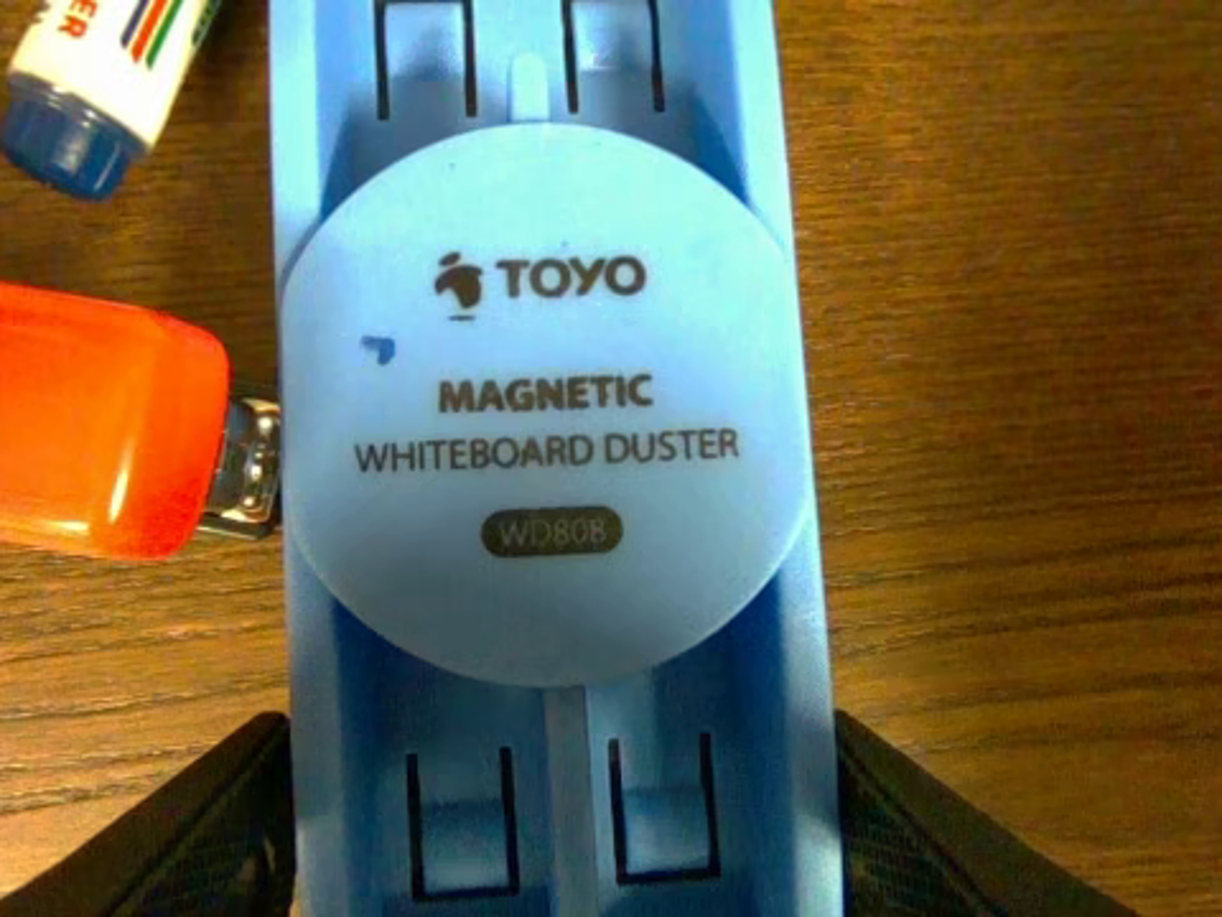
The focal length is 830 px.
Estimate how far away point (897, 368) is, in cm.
10.8
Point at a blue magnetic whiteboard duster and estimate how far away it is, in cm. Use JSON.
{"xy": [556, 612], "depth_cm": 7.6}
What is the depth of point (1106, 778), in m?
0.10
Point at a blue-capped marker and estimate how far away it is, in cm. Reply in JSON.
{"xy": [105, 52], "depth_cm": 9.0}
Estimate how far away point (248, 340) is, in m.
0.10
